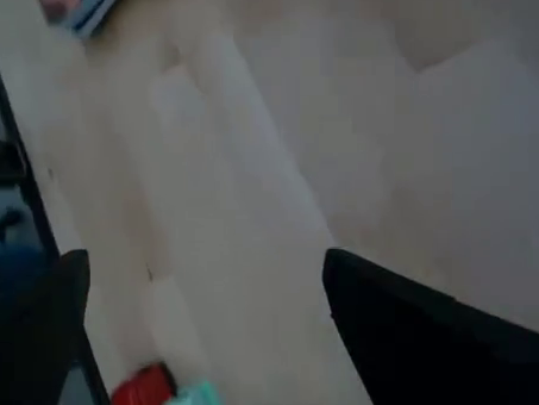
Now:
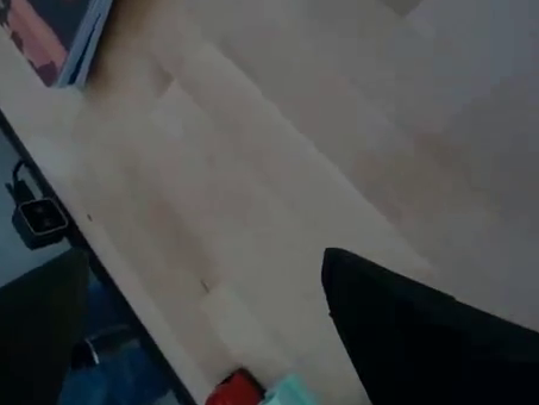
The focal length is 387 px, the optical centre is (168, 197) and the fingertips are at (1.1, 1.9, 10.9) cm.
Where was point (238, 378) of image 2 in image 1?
[156, 371]
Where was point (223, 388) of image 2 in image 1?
[137, 377]
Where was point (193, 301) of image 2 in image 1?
[133, 287]
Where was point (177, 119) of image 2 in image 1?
[173, 99]
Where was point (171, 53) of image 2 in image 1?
[187, 31]
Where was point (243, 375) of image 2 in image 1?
[161, 369]
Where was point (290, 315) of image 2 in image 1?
[225, 321]
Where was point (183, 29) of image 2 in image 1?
[205, 12]
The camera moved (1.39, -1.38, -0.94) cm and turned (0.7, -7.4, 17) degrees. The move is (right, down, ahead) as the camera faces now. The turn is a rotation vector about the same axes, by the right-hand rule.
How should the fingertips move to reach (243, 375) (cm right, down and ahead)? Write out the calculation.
Match in image 1: (161, 369)
Lens distortion: small
Without the rotation = (161, 369) rotated by (-0.7, 7.4, -17) degrees = (263, 364)
Parallax in x = 263 − 243 = 20 px
Pixels from centre = 263 − 168 = 95 px
Depth = (focal length × move right − pixels from centre × move ahead) ÷ parallax = (387 × 1.39 − 95 × (-0.94)) ÷ 20 = (537.93 − (-89.3)) ÷ 20 = 627.23 ÷ 20 = 31.4 cm
Right of the camera ≈ 6.1 cm
Down from the camera ≈ 14.6 cm
Offset = (right, down, depth) − fingertips = (6.1, 14.6, 31.4) − (1.1, 1.9, 10.9) = (5.0, 12.7, 20.5) cm
Between the fingers? no
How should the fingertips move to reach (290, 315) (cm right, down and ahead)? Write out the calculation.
Match in image 1: (225, 321)
Lens distortion: small
Without the rotation = (225, 321) rotated by (-0.7, 7.4, -17) degrees = (313, 300)
Parallax in x = 313 − 290 = 23 px
Pixels from centre = 313 − 168 = 145 px
Depth = (focal length × move right − pixels from centre × move ahead) ÷ parallax = (387 × 1.39 − 145 × (-0.94)) ÷ 23 = (537.93 − (-136.3)) ÷ 23 = 674.23 ÷ 23 = 29.3 cm
Right of the camera = (x − centre x) × depth ÷ focal length = (290 − 168) × 29.3 ÷ 387 = 9.2 cm
Down from the camera = (y − centre y) × depth ÷ focal length = (315 − 197) × 29.3 ÷ 387 = 8.9 cm
Offset = (right, down, depth) − fingertips = (9.2, 8.9, 29.3) − (1.1, 1.9, 10.9) = (8.1, 7.0, 18.4) cm
Between the fingers? no
